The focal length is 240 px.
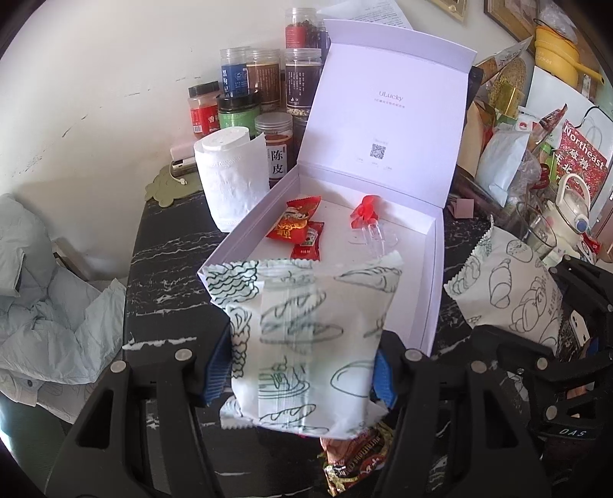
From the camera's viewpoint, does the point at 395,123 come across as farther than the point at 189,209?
No

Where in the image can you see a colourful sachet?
[352, 460]

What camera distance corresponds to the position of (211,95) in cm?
34.0

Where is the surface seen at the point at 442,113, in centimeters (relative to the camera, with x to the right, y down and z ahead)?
(19.9, -18.3, 24.4)

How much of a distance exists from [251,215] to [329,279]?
197mm

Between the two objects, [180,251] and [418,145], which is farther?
[180,251]

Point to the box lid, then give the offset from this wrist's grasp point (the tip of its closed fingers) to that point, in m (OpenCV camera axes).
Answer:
[383, 115], offset (0.117, -0.215, 0.146)

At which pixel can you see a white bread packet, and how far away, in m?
[306,314], 0.081 m

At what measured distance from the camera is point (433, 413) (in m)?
0.044

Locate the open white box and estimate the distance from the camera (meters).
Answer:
(435, 276), 0.224 meters

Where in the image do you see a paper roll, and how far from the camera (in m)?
[229,180], 0.258 m

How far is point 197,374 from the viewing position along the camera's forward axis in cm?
6.5

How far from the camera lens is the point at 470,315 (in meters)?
0.092

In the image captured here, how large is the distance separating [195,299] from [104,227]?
50.2 cm

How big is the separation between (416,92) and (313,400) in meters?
0.364

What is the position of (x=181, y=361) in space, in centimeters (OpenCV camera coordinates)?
(-4.0, 4.0, 6.6)

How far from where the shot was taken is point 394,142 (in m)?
0.280

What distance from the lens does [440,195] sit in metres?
0.272

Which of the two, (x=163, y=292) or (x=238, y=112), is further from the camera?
(x=238, y=112)

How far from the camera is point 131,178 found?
43.9 centimetres

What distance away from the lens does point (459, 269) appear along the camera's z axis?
27.9cm

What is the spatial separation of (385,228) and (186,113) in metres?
0.441

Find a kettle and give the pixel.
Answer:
[571, 207]
